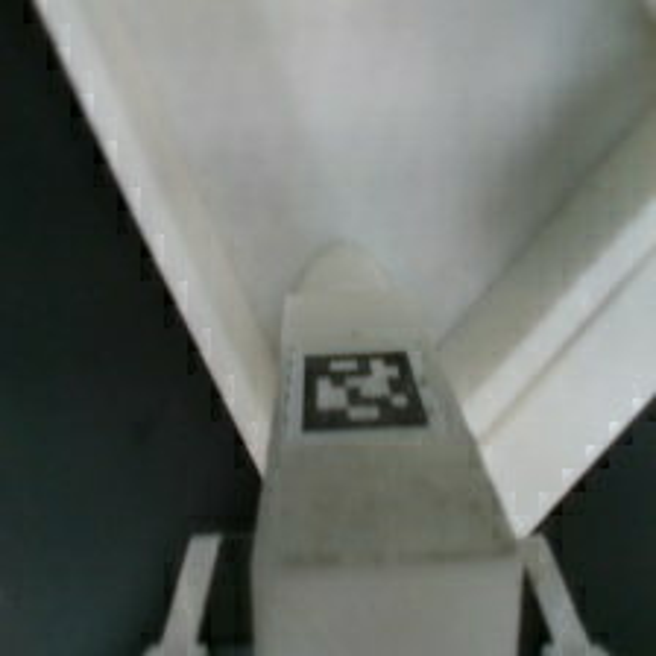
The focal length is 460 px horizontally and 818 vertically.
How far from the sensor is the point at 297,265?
0.136 m

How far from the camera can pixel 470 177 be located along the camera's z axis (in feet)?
0.438

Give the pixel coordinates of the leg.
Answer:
(364, 388)

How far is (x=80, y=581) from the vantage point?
0.155m

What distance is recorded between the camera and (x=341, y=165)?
13.1 centimetres

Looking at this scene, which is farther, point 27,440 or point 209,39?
point 27,440

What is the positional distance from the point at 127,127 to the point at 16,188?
0.051 metres

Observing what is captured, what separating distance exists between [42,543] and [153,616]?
0.038m

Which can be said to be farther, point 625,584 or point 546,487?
point 625,584

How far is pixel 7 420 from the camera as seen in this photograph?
14.3 cm

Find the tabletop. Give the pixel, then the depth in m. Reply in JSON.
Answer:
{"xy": [323, 147], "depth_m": 0.130}

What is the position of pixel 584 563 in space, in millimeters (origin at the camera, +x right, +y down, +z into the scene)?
(89, 48, 164)

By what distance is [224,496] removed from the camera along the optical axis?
0.151 meters

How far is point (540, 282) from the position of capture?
4.89 inches

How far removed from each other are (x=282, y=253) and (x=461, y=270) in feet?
0.175

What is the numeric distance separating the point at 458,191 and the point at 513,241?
0.019 m

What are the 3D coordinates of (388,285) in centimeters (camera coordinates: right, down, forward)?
(1.7, -0.6, 13.8)

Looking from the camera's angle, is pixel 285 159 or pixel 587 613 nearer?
pixel 285 159

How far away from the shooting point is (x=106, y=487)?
149 millimetres
